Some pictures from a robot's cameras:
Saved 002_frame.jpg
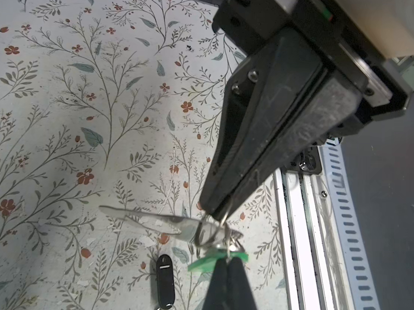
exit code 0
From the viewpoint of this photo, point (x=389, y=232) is 377 mm away.
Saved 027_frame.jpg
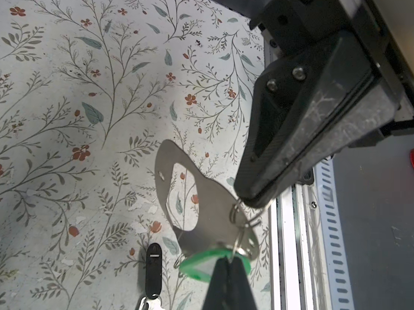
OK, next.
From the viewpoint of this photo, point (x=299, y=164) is 106 mm away.
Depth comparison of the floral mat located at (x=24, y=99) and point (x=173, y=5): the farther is point (x=173, y=5).
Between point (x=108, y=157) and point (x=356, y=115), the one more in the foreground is point (x=356, y=115).
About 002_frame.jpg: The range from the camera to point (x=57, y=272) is 275 mm.
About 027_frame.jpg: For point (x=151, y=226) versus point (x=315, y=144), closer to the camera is point (x=315, y=144).
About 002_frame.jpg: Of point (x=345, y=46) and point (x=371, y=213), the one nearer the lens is point (x=345, y=46).
